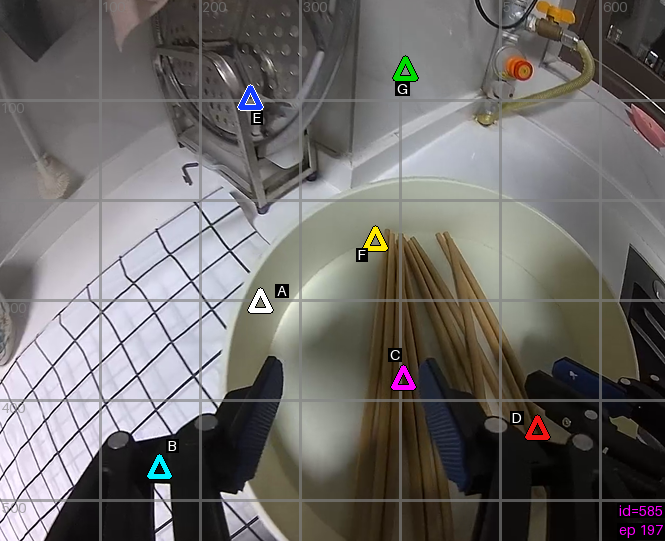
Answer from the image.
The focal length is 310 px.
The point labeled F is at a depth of 255 millimetres.
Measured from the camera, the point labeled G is 262 millimetres away.
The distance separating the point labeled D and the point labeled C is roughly 114 millimetres.
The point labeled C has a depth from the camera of 199 millimetres.
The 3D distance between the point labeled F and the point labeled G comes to 184 millimetres.
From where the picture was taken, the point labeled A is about 190 millimetres away.
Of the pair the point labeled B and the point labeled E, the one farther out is the point labeled E.
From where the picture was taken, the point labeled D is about 170 millimetres away.
